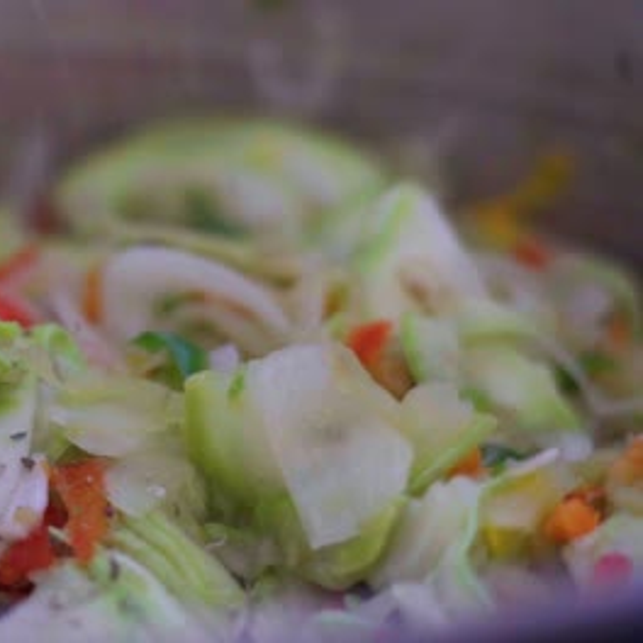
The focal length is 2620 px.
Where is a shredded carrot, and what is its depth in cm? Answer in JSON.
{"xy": [524, 200], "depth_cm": 60.9}
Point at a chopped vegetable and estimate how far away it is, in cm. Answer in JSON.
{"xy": [84, 505], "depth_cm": 43.8}
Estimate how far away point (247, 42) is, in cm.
62.2
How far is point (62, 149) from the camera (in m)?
0.628
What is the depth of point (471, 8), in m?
0.613
